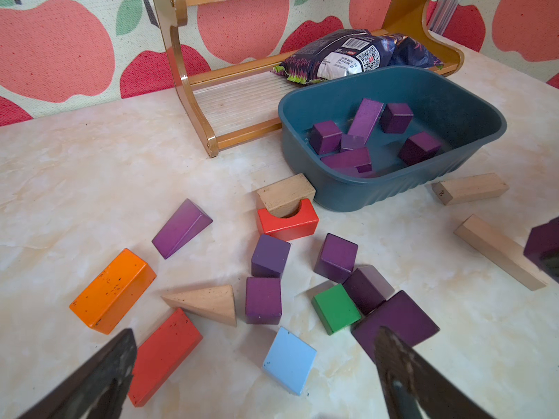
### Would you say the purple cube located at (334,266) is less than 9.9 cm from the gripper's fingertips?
no

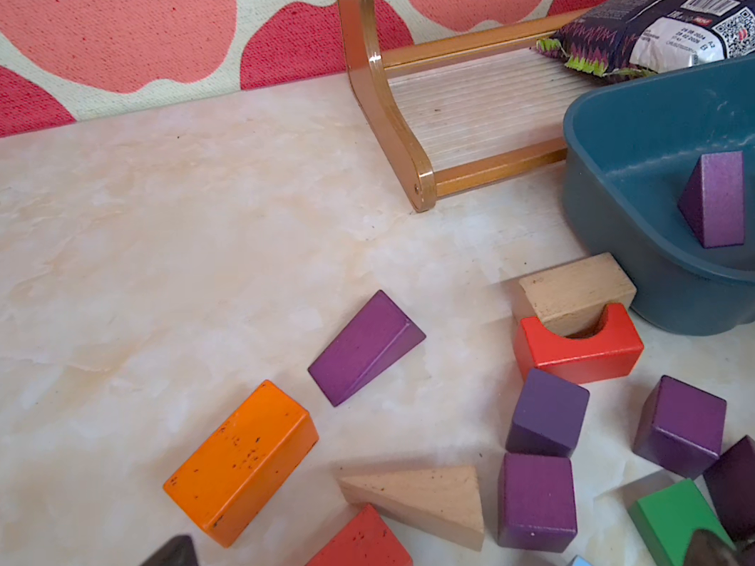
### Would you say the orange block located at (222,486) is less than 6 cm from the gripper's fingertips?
no

